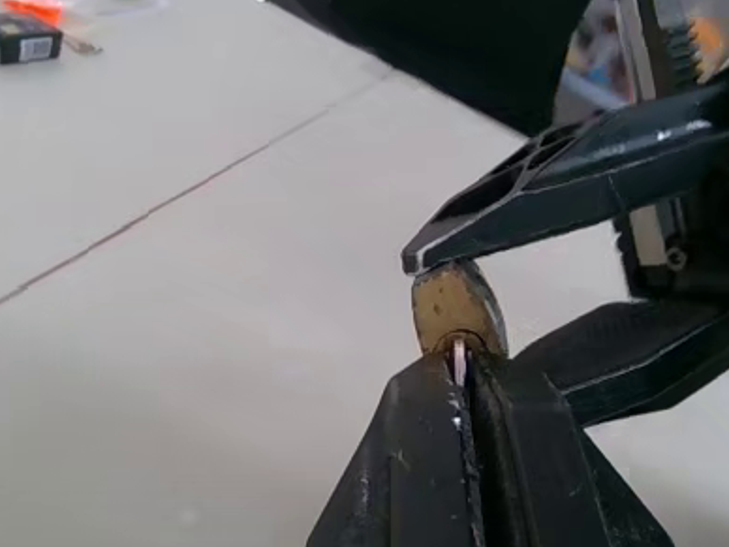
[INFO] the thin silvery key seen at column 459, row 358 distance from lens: 0.093 meters
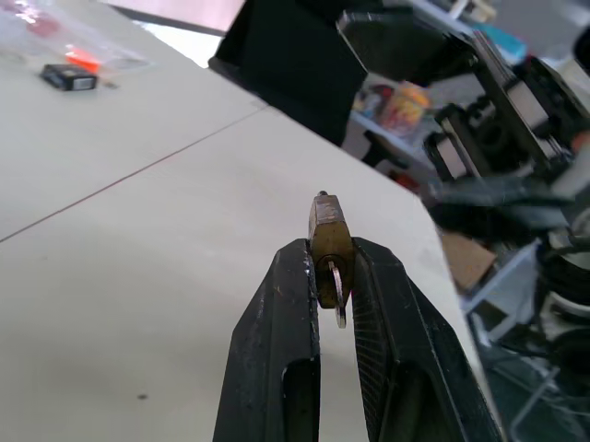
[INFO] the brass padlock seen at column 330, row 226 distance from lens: 0.092 meters
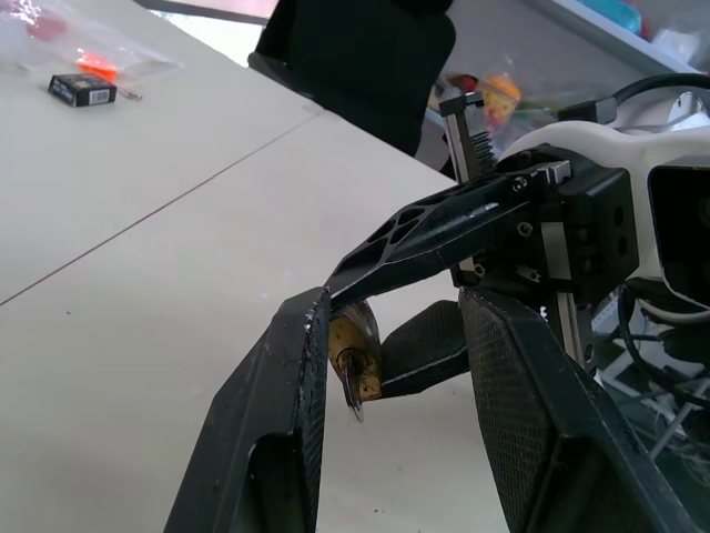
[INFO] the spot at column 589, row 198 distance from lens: 0.116 meters
